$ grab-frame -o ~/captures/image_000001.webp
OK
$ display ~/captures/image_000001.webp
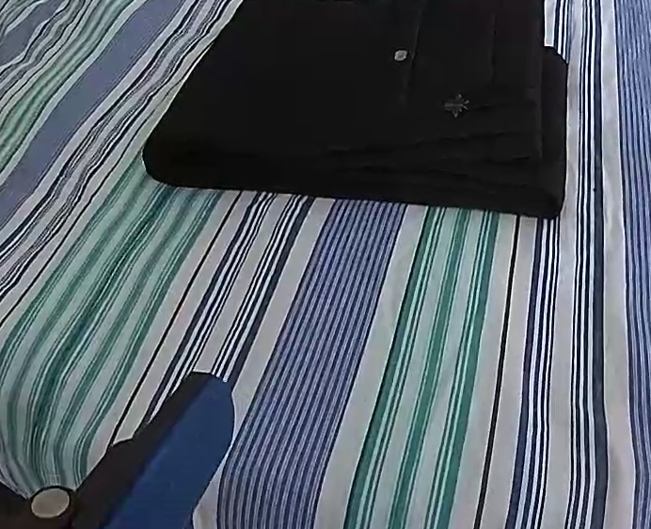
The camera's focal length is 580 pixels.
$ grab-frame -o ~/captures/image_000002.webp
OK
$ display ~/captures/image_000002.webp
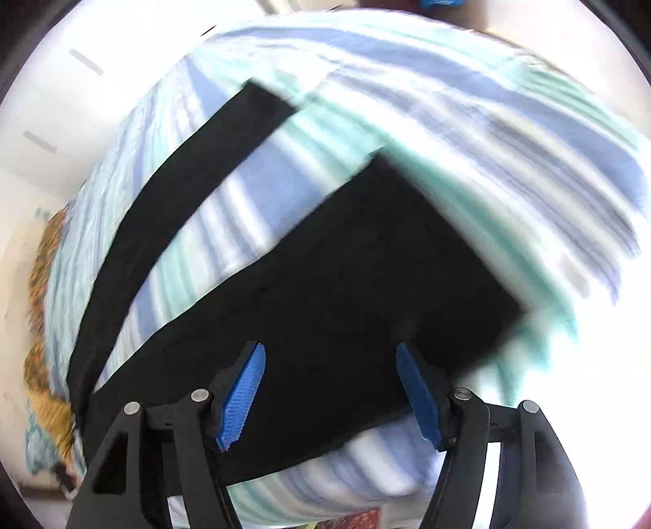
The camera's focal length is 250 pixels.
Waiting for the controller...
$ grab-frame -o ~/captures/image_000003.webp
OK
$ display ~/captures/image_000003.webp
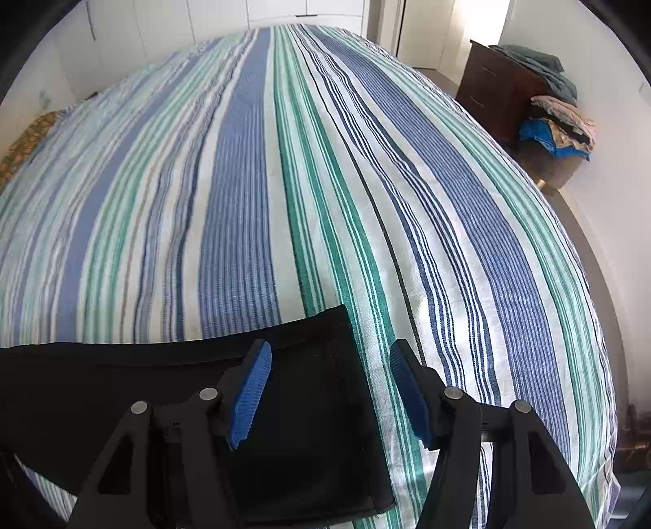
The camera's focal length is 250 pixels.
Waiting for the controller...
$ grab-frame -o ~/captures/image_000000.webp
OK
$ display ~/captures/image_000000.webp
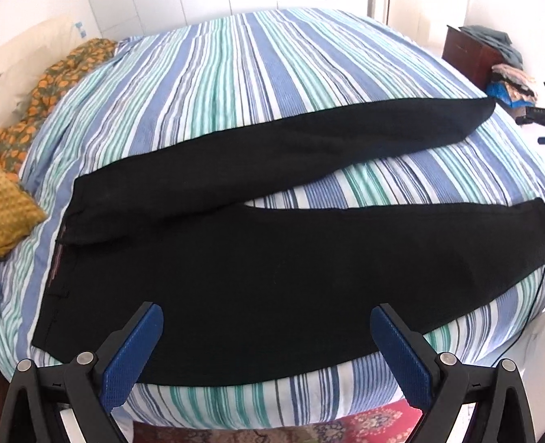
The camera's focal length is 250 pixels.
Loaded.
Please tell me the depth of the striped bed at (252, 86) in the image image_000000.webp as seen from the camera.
52.1 centimeters.
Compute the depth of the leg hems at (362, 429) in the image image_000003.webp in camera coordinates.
11.9 centimeters.
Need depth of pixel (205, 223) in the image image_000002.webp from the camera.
22.3 centimeters.
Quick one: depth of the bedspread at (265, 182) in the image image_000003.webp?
18.6 centimeters.
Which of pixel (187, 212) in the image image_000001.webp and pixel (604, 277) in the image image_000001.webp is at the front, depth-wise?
Pixel (604, 277) in the image image_000001.webp.
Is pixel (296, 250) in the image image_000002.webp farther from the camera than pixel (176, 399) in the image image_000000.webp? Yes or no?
No.
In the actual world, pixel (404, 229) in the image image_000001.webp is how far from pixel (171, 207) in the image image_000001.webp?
17.4 centimeters.
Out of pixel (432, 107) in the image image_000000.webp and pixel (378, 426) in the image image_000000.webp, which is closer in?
Pixel (432, 107) in the image image_000000.webp.
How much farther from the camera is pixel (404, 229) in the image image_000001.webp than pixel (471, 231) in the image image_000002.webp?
25.5 centimeters.
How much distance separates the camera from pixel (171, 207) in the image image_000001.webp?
42.4 centimeters.
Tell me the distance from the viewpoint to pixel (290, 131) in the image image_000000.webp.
40.7 centimeters.
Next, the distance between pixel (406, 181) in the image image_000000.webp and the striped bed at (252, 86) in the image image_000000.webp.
39.3 centimeters.
